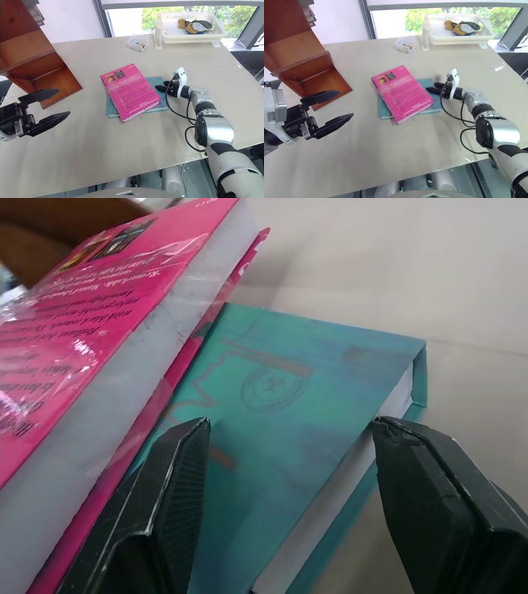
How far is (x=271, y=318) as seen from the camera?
138 millimetres

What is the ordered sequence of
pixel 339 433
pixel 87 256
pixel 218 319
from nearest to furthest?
pixel 339 433 → pixel 218 319 → pixel 87 256

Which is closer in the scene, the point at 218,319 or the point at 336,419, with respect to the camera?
the point at 336,419

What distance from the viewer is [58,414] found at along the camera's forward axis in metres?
0.090

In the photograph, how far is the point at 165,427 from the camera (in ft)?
0.393

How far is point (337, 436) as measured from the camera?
3.57 inches

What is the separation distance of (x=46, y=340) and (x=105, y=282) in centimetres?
4.1

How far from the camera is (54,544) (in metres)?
0.093

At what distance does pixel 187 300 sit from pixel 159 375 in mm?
34

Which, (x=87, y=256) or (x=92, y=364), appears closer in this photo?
(x=92, y=364)

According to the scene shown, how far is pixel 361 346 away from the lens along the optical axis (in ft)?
0.354

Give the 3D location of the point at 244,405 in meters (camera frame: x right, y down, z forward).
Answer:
(-0.005, 0.003, 0.113)

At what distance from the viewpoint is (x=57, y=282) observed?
0.206 meters

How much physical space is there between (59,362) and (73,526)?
0.186ft

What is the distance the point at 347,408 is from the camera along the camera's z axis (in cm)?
9.5

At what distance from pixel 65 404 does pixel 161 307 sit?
0.051m

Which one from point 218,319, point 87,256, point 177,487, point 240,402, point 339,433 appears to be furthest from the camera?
point 87,256

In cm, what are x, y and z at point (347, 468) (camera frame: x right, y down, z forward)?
(2.5, 2.0, 9.1)

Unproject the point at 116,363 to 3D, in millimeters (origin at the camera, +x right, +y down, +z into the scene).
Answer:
(-47, -11, 106)

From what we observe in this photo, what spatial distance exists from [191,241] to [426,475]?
13.3cm

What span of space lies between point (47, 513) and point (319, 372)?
92 millimetres

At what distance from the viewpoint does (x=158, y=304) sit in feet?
0.399

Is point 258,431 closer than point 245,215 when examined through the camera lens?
Yes
